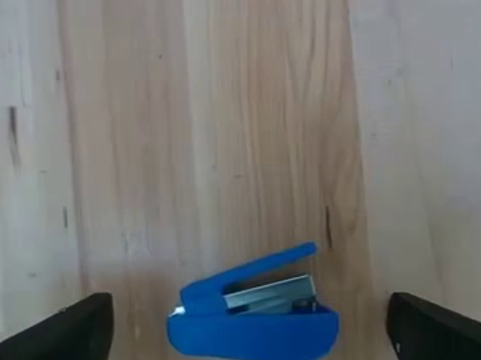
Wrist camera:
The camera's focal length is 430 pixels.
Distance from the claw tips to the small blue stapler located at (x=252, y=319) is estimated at 0.013 m.
